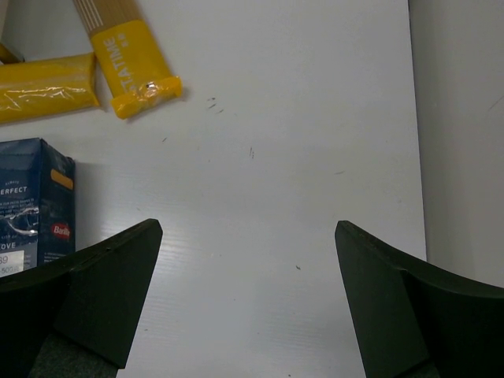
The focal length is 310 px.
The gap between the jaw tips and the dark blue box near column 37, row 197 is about 27.3 centimeters.
